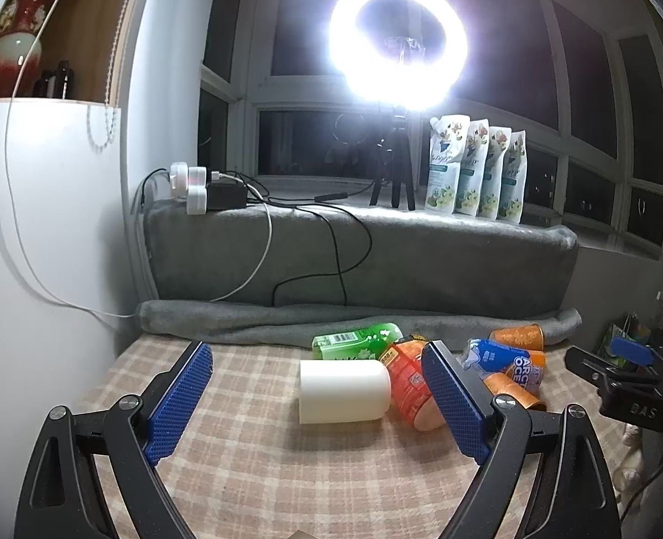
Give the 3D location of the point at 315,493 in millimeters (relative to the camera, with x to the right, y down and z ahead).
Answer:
(-11, 207, 202)

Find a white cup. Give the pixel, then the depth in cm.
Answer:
[345, 390], 26.6 cm

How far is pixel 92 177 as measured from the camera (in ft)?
0.98

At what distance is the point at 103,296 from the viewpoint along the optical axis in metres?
0.35

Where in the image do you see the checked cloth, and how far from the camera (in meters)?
[276, 479], 0.212 meters

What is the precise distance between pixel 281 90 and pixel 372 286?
0.94 m

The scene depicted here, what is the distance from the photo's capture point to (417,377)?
267 millimetres

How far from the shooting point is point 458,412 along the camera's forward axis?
0.08 metres

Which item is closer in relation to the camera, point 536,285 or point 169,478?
point 169,478

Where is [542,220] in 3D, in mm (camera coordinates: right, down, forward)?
(1095, -247, 1154)

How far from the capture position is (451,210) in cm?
56.4

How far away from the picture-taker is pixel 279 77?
36.97 inches

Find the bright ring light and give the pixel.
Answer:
(398, 42)

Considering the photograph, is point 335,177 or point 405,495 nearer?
point 405,495

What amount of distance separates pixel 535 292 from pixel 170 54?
0.90 m

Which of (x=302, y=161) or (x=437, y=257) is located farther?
(x=302, y=161)

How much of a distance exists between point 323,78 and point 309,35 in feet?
0.76

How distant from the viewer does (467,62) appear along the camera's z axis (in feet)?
3.03

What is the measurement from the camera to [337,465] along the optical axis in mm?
235

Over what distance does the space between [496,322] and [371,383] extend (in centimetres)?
27.3
